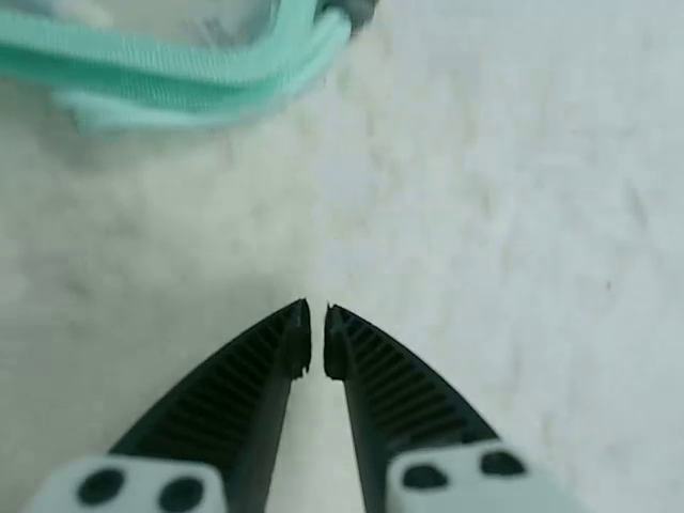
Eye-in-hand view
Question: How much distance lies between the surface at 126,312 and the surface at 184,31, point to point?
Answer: About 9.6 centimetres.

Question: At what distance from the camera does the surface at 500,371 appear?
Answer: About 15.2 centimetres.

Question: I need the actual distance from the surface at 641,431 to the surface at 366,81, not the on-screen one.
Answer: About 14.5 centimetres.

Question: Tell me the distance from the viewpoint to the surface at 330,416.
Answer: About 14.6 centimetres.

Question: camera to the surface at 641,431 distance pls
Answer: About 15.2 centimetres.

